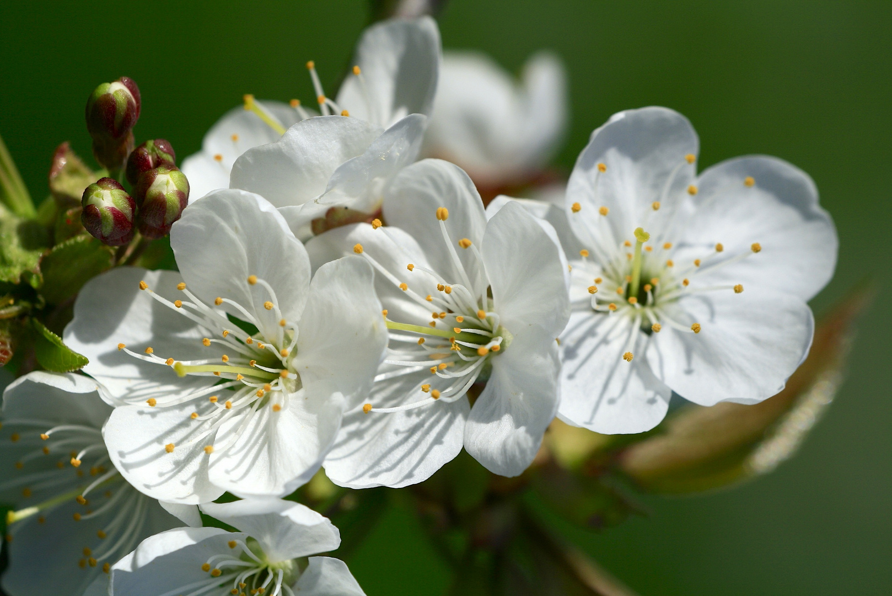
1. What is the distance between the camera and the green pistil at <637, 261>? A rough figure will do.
0.10 metres
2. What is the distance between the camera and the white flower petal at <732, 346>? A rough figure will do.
0.10 metres
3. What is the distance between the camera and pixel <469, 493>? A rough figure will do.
0.10 metres
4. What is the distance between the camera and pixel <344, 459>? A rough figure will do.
0.09 metres
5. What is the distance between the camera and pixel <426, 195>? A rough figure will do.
0.09 metres
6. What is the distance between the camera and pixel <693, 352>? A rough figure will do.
0.10 metres
